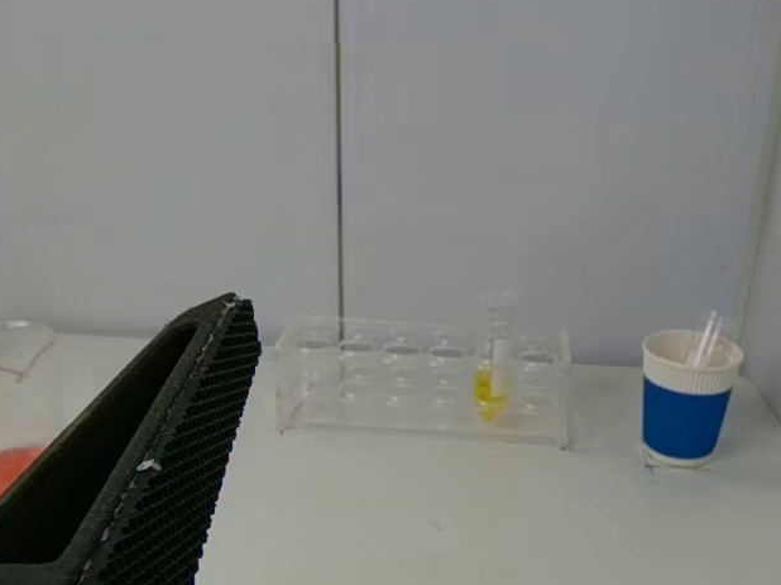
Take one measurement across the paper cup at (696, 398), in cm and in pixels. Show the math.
Actual size ≈ 6.4 cm
Opposite edges: (644, 397), (728, 399)
Size in the image = √((728 - 644)² + (399 - 397)²) = 84 px
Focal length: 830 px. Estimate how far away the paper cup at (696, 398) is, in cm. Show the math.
Depth = focal length · actual size / size in the image = 830 · 6.4 / 84 = 63.2 cm
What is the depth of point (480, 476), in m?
0.622
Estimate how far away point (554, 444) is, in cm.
67.3
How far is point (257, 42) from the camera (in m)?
0.729
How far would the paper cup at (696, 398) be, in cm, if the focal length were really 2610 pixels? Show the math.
Depth = focal length · actual size / size in the image = 2610 · 6.4 / 84 = 198.9 cm
